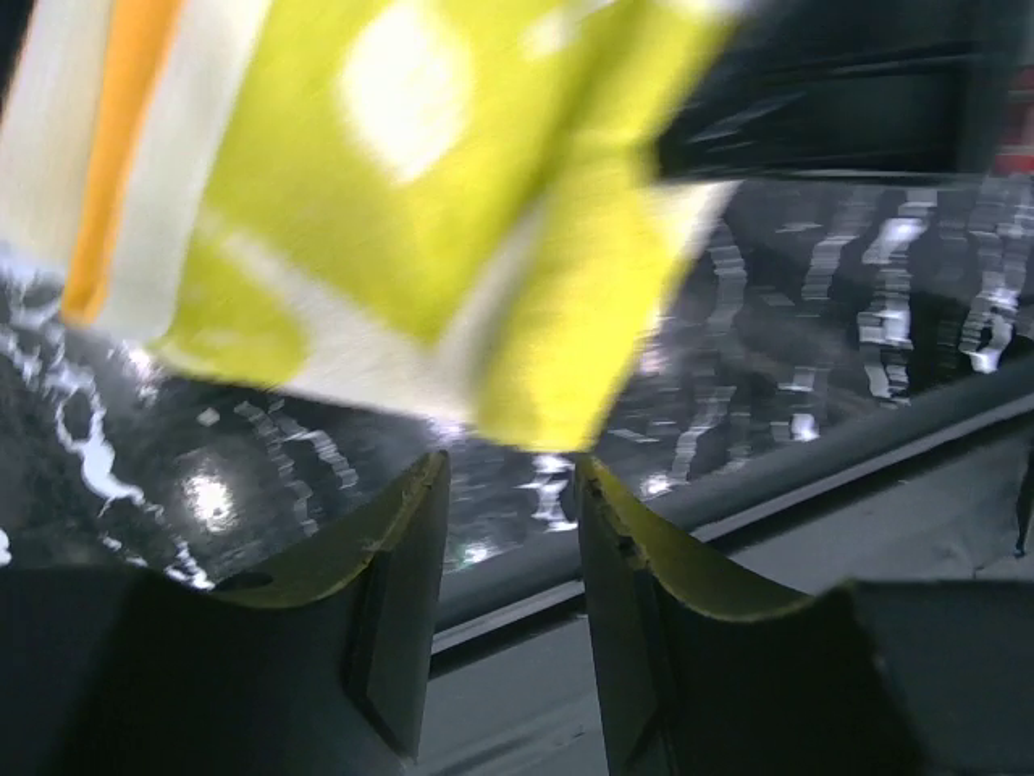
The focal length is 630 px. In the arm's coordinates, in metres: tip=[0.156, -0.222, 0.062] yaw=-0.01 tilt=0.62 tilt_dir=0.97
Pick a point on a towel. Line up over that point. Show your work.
Towel: pixel (393, 206)
Where the gripper would land: (460, 412)
Error right in the picture ≈ -0.018 m
Error up in the picture ≈ 0.059 m
Picture right, in the arm's axes = (cos(yaw), sin(yaw)) = (cos(-0.01), sin(-0.01)) = (1.000, -0.010)
Picture up, in the arm's axes = (-sin(yaw), cos(yaw)) = (0.010, 1.000)
Move = error right * picture right + error up * picture up = -0.018 * (1.000, -0.010) + 0.059 * (0.010, 1.000) = (-0.017, 0.059) m
New position = tip + move = (0.156, -0.222) + (-0.017, 0.059) = (0.139, -0.163) m
Length of the move = sqrt((-0.017)^2 + 0.059^2) = 0.061 m
Lined up before the move (within 0.02 m)? 0.061 >= 0.02, so no
